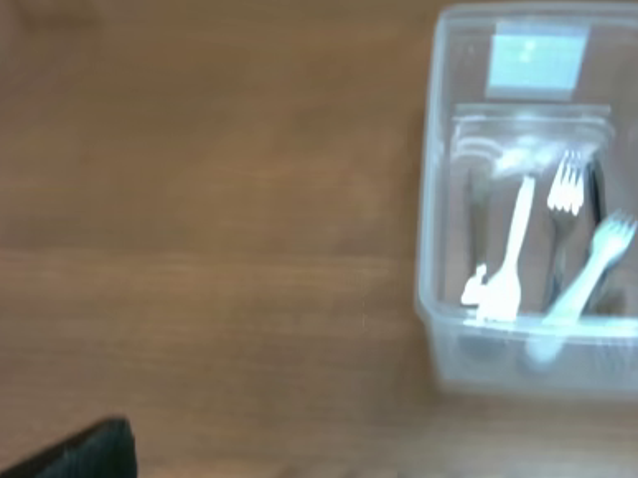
Question: Which is farther from the spot the photo was taken from, pixel <0, 447> or pixel <469, 48>?
A. pixel <0, 447>
B. pixel <469, 48>
Answer: B.

Question: Can you measure pixel <544, 149> to pixel <469, 48>?
A. 201 millimetres
B. 113 millimetres
Answer: B.

Question: How far is pixel <469, 337> from where the picture was taken?
A. 274 millimetres
B. 440 millimetres
Answer: A.

Question: Which has the lower depth value, pixel <337, 15> or pixel <192, 281>?
A. pixel <192, 281>
B. pixel <337, 15>
Answer: A.

Question: If you stretched a string from pixel <337, 15> straight to pixel <595, 437>, how long would it be?
A. 803 millimetres
B. 555 millimetres
Answer: B.

Question: What depth does the camera see pixel <544, 149> at?
A. 164 millimetres
B. 462 millimetres
C. 275 millimetres
Answer: B.

Question: For this image, determine the depth of pixel <595, 437>.
A. 296 millimetres
B. 530 millimetres
Answer: A.

